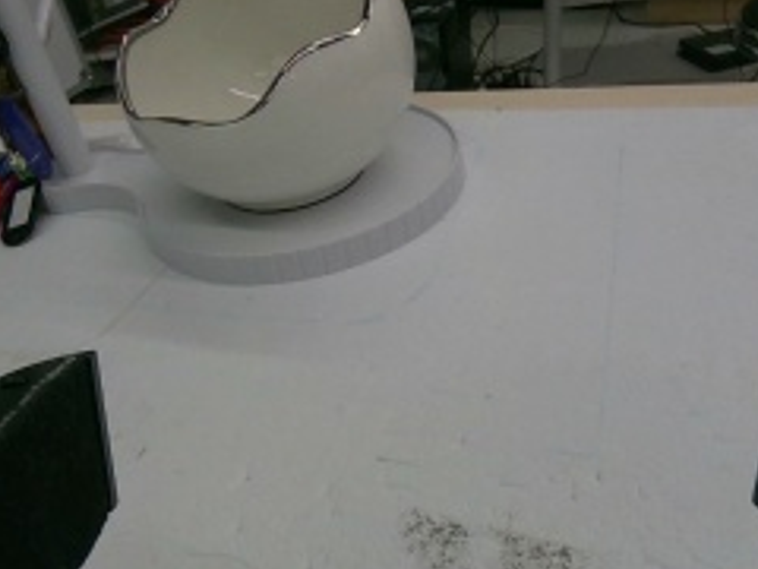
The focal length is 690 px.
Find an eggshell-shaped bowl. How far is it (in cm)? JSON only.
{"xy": [311, 109], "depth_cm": 26.8}
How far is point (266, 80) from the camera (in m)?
0.36
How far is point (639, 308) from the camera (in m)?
0.25
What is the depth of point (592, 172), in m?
0.33
